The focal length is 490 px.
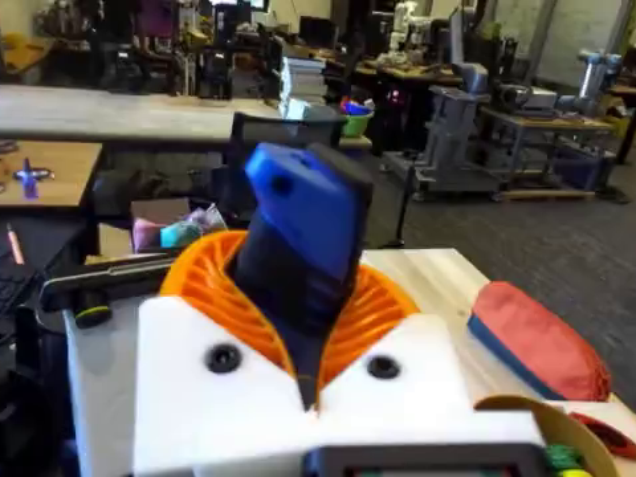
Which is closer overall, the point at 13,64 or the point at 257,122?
the point at 257,122

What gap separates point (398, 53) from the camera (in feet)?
17.408

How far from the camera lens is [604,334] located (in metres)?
2.611

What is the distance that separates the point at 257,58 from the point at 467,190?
246.0 cm

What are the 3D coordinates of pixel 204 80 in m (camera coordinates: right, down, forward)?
(-0.782, -1.093, 3.303)

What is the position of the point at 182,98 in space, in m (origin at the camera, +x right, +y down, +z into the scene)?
(-0.791, -0.814, 2.784)

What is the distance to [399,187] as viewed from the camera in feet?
14.085

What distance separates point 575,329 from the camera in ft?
8.633

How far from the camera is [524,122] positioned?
4193 millimetres

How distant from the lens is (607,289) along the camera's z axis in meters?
3.084

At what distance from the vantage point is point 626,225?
4130 mm

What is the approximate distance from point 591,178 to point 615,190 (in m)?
0.374

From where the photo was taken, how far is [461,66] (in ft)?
14.317

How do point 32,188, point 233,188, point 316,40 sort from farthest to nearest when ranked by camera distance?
1. point 316,40
2. point 233,188
3. point 32,188

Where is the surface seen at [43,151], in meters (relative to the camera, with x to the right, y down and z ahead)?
(-0.977, -0.309, 1.687)

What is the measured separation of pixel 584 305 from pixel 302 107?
197.9cm

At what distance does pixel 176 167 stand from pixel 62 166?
62.41 inches

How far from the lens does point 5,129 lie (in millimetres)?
1917

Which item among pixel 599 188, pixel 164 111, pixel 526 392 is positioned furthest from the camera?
pixel 599 188

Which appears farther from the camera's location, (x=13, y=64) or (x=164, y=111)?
(x=13, y=64)

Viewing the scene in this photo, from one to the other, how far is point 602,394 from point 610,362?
2092 millimetres

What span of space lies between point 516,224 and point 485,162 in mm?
1052

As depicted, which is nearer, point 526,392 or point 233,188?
point 526,392
